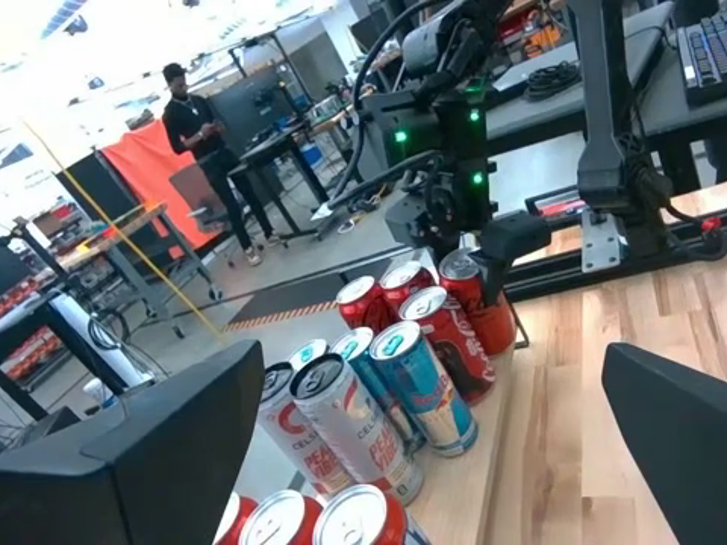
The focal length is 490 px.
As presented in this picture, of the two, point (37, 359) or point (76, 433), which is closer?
point (76, 433)

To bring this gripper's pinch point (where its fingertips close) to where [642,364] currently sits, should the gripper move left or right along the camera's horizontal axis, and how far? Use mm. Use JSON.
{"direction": "right", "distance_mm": 36}

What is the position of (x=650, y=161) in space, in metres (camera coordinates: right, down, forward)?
(0.350, -0.136, 0.577)

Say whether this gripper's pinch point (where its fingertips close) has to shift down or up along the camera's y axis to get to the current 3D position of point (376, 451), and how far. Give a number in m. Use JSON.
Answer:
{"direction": "down", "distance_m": 0.137}

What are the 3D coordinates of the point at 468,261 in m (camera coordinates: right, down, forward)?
(0.113, -0.012, 0.520)

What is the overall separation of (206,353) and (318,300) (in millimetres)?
941

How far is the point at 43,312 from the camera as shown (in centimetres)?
298.9

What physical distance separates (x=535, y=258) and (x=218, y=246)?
5039mm

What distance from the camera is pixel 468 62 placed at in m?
0.426

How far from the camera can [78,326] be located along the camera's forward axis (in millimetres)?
3165

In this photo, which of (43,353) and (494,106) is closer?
(494,106)

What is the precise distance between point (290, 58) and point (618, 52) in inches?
199.70

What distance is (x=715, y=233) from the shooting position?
22.73 inches

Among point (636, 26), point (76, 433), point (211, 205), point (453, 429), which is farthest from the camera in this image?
point (211, 205)

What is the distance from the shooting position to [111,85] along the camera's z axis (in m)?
5.400

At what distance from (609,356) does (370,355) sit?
14.26 inches

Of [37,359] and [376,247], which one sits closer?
[376,247]

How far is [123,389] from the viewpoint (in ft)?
11.090

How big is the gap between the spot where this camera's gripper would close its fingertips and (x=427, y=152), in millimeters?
354

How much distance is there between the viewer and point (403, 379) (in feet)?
1.442

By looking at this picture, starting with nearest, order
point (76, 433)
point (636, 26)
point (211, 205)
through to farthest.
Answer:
point (76, 433) → point (636, 26) → point (211, 205)

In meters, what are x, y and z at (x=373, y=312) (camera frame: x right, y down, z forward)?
(0.013, 0.049, 0.598)

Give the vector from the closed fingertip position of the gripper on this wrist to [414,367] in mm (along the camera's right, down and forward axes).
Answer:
(29, 64, 325)

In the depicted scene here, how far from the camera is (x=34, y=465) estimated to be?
0.058 metres

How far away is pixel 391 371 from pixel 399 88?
10.27 inches

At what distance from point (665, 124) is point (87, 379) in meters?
4.345

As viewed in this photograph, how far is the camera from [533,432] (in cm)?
50.5
